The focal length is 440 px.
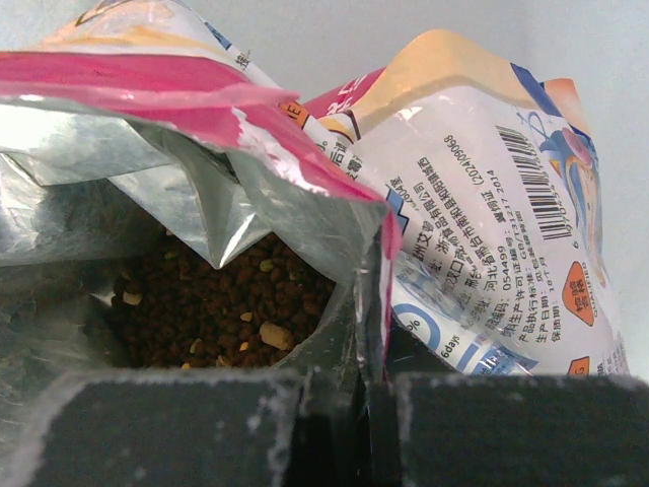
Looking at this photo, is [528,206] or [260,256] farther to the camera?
[260,256]

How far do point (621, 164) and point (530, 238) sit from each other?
0.258 m

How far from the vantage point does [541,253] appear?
5.12 inches

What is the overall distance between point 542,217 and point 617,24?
0.285 meters

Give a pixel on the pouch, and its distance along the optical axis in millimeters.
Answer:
(500, 223), 126 millimeters

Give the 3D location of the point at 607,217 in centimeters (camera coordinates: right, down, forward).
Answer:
(22.0, -2.0, 31.7)

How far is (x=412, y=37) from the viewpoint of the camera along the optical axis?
0.944ft

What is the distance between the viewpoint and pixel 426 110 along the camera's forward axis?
0.130 meters

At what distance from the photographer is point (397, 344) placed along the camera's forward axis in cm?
9.2

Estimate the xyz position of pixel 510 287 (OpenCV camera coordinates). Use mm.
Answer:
(55, 13, 125)

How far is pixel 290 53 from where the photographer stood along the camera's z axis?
277 millimetres

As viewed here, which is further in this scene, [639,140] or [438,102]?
[639,140]

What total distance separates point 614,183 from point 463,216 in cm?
26.7

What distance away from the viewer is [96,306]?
27.2 centimetres

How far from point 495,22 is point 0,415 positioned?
0.379 m

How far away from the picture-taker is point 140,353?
10.77 inches

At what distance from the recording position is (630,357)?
327 millimetres

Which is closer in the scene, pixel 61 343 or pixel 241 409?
pixel 241 409
